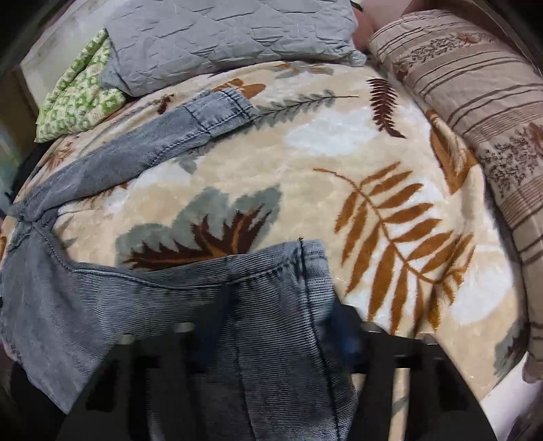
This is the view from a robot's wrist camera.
the surface at (416,268) distance from viewpoint = 121 mm
the surface at (180,338) camera distance = 67 mm
farther from viewpoint the surface at (339,240) vs the surface at (227,207) = The surface at (227,207)
the surface at (313,160) distance to camera = 183 mm
sensor-to-surface at (247,354) distance = 96 mm
